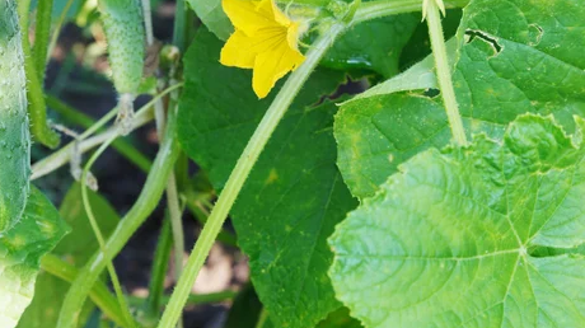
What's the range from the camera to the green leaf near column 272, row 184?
The depth is 59.5 centimetres.
